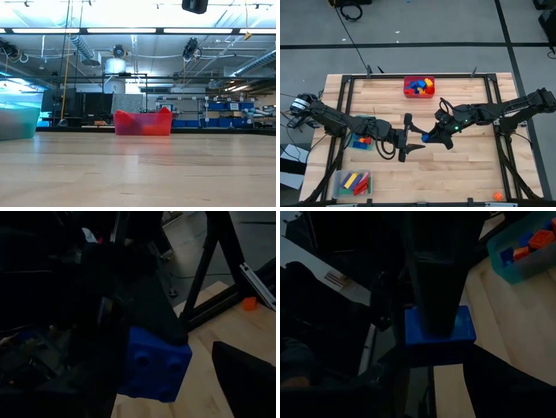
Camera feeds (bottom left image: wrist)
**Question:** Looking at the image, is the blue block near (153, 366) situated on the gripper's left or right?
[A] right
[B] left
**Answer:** [B] left

